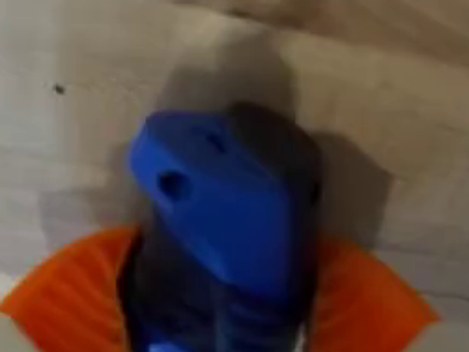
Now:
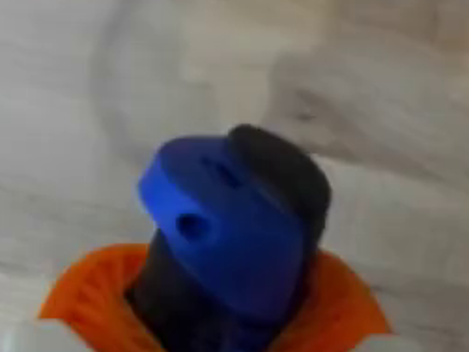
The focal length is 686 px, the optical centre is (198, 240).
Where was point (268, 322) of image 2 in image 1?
moved
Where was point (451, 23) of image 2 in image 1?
out of view
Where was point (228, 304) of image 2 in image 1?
moved
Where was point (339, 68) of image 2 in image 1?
out of view
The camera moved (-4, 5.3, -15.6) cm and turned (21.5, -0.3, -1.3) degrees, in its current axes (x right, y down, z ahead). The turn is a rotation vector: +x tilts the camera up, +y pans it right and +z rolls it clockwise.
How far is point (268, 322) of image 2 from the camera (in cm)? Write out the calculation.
Match in image 1: it moved, so can't triangulate
Estimated depth ≈ 16.7 cm
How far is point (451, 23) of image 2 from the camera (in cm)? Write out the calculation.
Match in image 1: out of view, so can't triangulate
Estimated depth ≈ 30.5 cm
